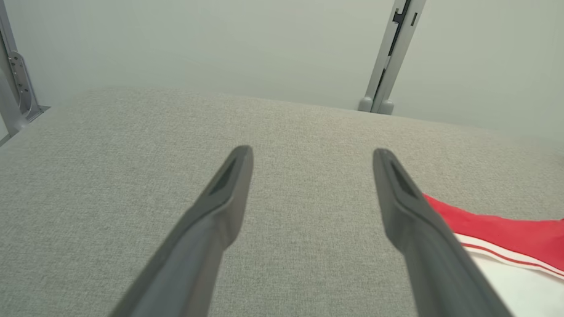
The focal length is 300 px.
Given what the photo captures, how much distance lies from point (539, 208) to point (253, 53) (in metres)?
0.711

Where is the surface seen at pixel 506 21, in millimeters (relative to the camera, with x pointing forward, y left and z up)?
(747, -613, 375)

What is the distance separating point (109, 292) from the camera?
0.238 meters

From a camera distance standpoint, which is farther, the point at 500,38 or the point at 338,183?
the point at 500,38

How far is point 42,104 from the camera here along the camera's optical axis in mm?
914

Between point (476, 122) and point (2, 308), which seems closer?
point (2, 308)

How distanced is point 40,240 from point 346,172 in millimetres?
309

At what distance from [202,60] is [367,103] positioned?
1.645 feet

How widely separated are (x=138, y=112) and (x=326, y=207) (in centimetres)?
29.5

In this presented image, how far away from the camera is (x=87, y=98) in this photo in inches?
18.35

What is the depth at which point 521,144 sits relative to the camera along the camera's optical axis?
524 mm

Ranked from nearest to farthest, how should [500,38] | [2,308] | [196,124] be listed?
1. [2,308]
2. [196,124]
3. [500,38]

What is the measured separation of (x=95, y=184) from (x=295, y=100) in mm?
667

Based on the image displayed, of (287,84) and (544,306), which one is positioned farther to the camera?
(287,84)

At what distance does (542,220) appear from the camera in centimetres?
33.7

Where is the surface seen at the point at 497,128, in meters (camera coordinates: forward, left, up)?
(0.946, -0.723, 0.098)

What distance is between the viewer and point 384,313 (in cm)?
24.9

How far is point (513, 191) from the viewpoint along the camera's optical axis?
389mm

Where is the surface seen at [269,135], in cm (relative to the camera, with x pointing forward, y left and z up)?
(41.5, 1.7, 3.2)

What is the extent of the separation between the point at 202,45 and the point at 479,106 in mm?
862

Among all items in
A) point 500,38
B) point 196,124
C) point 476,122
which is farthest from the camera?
point 476,122

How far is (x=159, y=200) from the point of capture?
0.307m

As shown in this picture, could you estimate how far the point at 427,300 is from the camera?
6.7 centimetres
